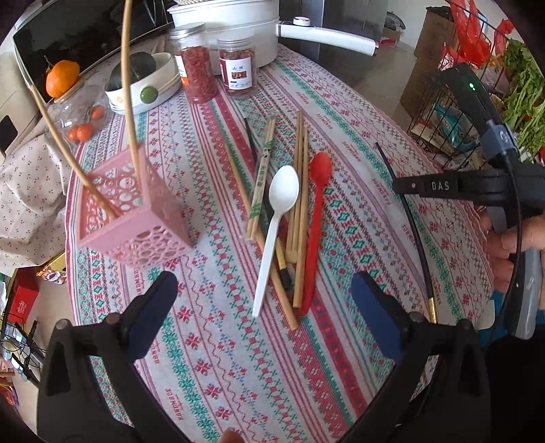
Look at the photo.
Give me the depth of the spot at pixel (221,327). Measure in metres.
0.175
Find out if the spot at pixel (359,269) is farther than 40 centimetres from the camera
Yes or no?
no
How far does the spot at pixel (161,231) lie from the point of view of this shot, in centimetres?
15.3
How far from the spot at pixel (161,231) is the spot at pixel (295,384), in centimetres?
18.3
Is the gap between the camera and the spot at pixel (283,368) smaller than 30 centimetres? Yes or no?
yes
